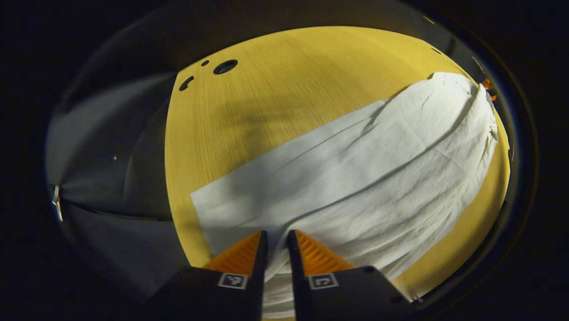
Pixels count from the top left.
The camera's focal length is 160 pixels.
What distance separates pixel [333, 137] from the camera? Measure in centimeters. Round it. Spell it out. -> sixteen centimetres
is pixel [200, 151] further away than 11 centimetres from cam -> yes
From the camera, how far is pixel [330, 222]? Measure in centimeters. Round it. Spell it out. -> thirteen centimetres
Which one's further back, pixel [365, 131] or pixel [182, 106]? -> pixel [182, 106]
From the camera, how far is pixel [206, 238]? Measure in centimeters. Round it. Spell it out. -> fifteen centimetres
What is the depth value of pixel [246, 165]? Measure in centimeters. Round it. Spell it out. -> seventeen centimetres
